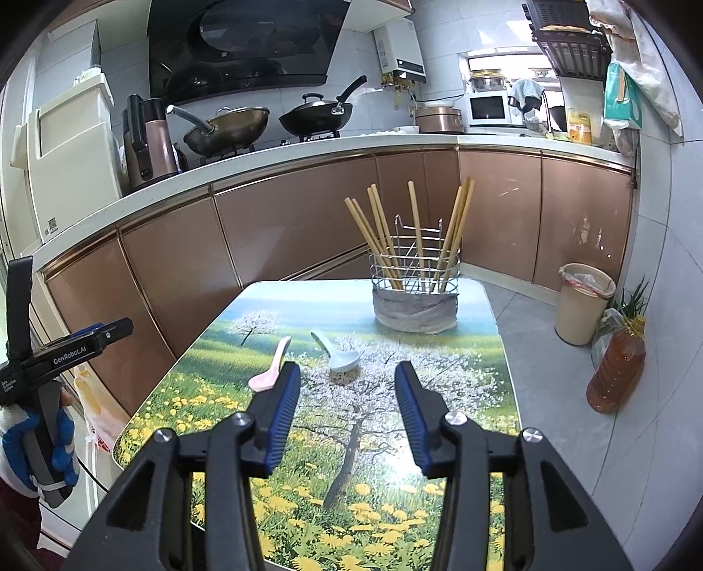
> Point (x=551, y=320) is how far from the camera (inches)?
around 39.5 in
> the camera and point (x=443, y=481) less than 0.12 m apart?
no
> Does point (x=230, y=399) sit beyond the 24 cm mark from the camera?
yes
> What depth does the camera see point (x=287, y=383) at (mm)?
around 103 mm
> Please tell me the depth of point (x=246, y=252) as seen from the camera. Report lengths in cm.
around 68.8 cm
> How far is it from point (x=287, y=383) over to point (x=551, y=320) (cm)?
around 133.6 cm
